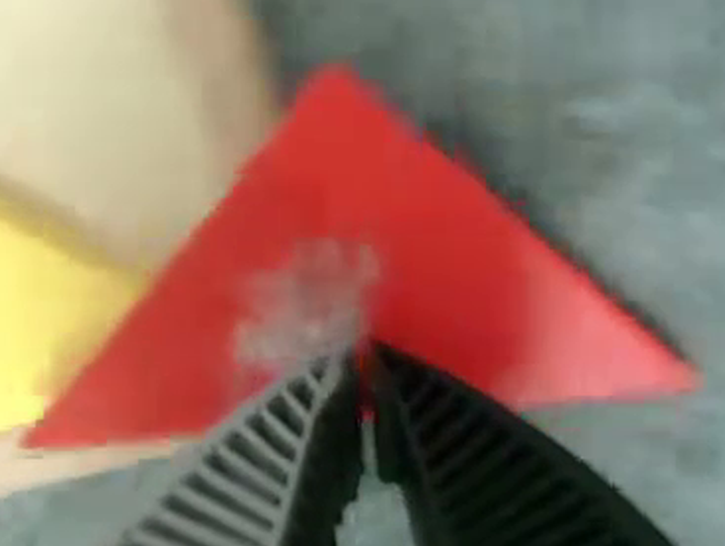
- the spot at x=81, y=232 depth value (inches): 5.3
- the spot at x=682, y=457 observed depth (inches): 5.1
- 3D distance between the spot at x=111, y=40 and the spot at x=652, y=2 (inches): 2.9
- d(the spot at x=682, y=457, the spot at x=459, y=196) (inches): 2.0
- depth reading for the spot at x=111, y=40 (inches): 5.0
- estimated depth of the spot at x=652, y=2 (inches): 4.5
- the spot at x=631, y=473 distance from viewpoint (inches): 5.2
- camera range to the spot at x=459, y=196 (inches): 4.6
